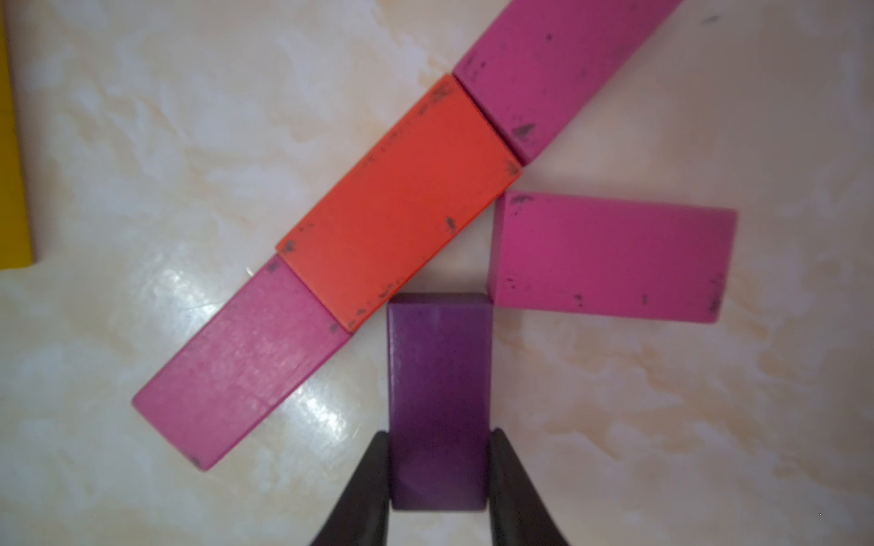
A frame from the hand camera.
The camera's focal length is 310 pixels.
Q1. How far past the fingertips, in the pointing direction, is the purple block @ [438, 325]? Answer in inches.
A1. Approximately 0.2 inches

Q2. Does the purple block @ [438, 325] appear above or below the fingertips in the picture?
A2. Above

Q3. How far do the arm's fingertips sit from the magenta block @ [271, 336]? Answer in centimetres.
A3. Approximately 5.8 centimetres

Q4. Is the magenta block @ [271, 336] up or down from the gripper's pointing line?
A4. Up

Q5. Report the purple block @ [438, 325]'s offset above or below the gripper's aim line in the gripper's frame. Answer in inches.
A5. Up: 1.6 inches

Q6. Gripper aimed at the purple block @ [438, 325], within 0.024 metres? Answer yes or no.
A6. No

